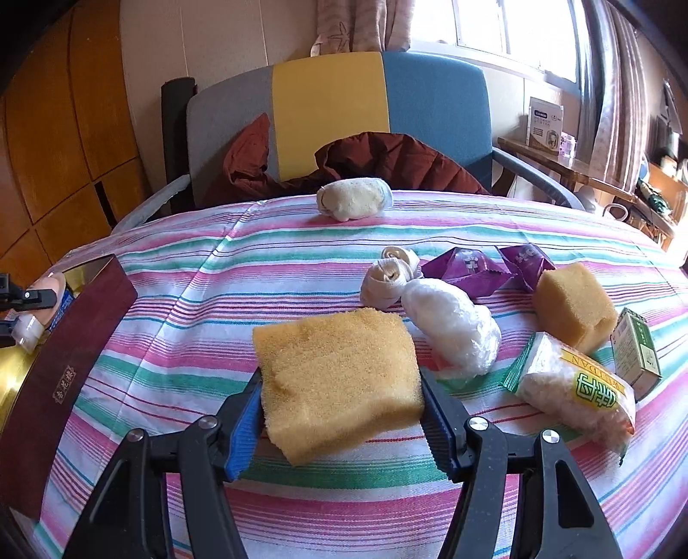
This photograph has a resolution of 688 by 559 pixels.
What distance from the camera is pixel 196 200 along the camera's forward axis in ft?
2.922

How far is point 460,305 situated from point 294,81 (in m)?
0.926

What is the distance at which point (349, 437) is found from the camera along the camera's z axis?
0.089m

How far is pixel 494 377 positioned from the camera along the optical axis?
0.133 m

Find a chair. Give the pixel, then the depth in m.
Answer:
[339,112], 0.696 m

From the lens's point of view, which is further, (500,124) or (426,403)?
(500,124)

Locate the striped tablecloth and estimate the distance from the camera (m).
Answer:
(280,267), 0.227 m

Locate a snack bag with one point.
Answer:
[572,388]

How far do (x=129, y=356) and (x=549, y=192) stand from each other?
2.726 feet

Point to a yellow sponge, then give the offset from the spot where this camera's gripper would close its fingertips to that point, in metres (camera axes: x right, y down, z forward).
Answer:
(337, 376), offset (-0.003, -0.008, -0.032)

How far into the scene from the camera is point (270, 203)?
1.196 feet

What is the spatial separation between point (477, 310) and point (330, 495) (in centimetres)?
12.0

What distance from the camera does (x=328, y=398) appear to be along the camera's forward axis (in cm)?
9.1

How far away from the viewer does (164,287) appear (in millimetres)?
222

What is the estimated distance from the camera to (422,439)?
0.112 metres

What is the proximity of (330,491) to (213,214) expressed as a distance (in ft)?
1.261

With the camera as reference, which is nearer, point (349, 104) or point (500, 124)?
point (349, 104)

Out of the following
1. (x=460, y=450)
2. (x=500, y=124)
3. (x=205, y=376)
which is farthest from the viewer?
(x=500, y=124)

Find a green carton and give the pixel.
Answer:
(637, 352)

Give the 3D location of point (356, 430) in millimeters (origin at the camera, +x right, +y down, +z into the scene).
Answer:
(5, 48, 89)

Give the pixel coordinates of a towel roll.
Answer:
[354, 197]

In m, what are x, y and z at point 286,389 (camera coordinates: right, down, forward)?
(-0.021, 0.034, 0.095)

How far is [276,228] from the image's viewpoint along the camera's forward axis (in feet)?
0.943
